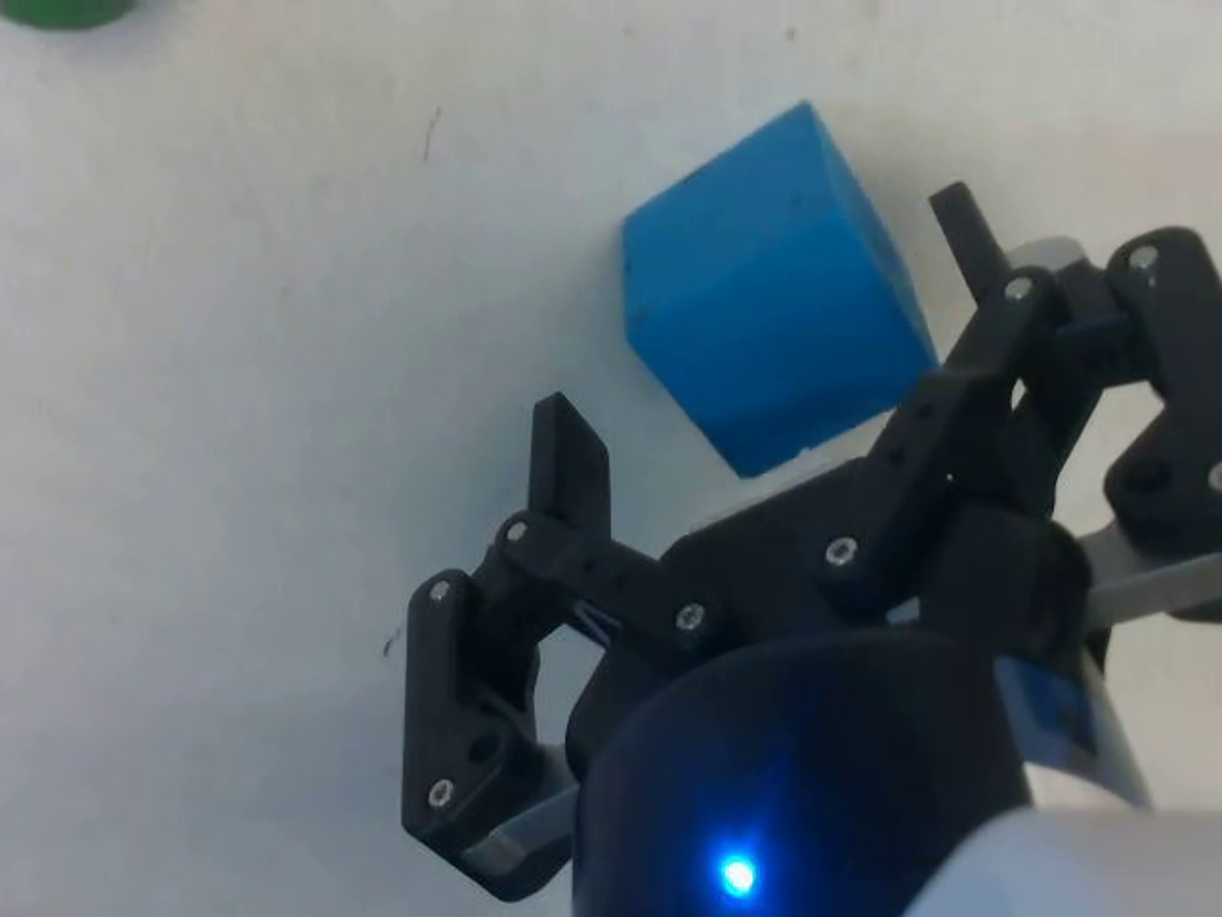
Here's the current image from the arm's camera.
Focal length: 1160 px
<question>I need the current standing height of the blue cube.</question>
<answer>5cm</answer>
